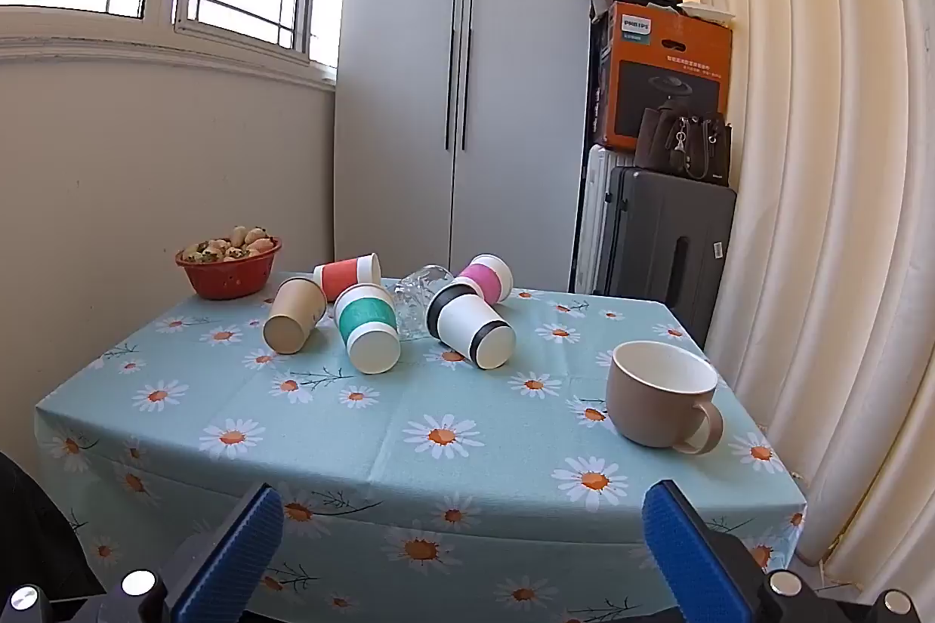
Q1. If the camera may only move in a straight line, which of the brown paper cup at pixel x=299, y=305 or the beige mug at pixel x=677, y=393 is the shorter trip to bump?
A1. the beige mug

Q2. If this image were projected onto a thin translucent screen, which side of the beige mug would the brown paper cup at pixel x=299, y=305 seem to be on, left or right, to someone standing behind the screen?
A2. right

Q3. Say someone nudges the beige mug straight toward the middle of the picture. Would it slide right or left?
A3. left

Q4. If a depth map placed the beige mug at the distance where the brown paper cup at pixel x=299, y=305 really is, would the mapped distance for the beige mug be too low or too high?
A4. too high

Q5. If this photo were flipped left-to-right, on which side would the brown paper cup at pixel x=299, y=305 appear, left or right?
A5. right

